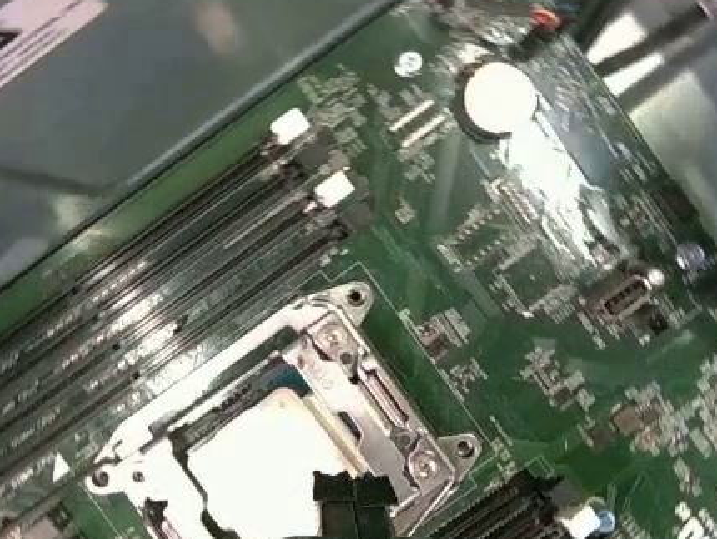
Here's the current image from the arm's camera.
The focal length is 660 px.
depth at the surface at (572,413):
20.4 cm
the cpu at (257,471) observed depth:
19.0 cm
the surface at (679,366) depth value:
20.5 cm
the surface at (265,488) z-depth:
19.1 cm
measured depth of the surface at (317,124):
19.3 cm
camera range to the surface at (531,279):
20.1 cm
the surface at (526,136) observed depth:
19.8 cm
